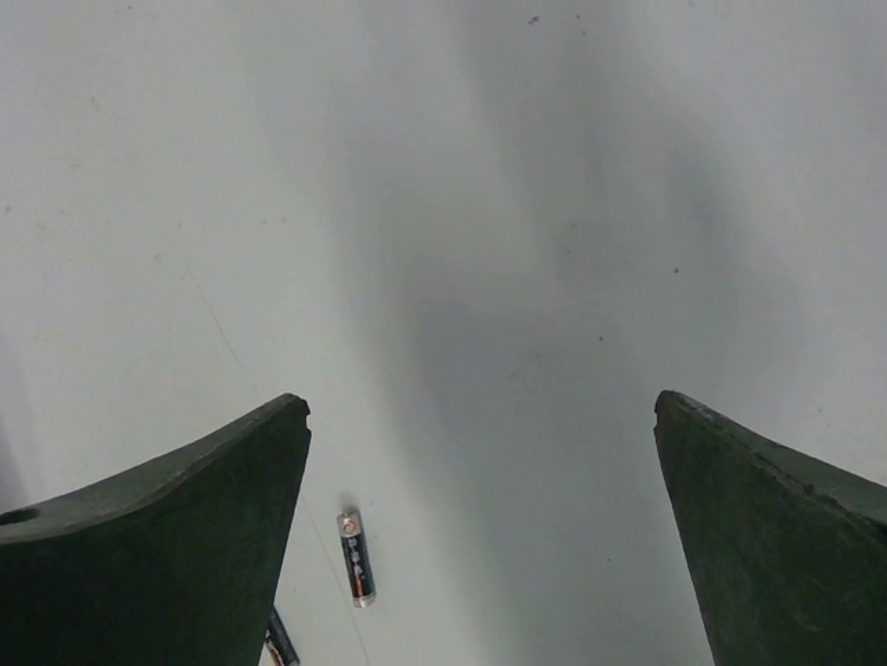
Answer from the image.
Distance from the fingertips to the tiny dark cylindrical battery at pixel (x=354, y=541): 6.2 in.
